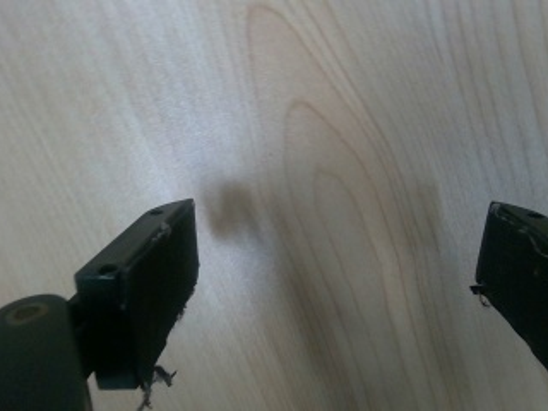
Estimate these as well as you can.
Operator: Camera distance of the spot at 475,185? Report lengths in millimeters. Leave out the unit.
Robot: 110
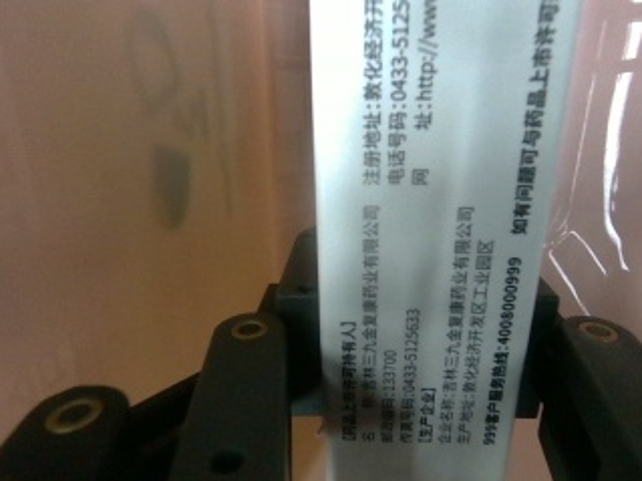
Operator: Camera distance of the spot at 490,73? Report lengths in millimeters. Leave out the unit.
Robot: 56
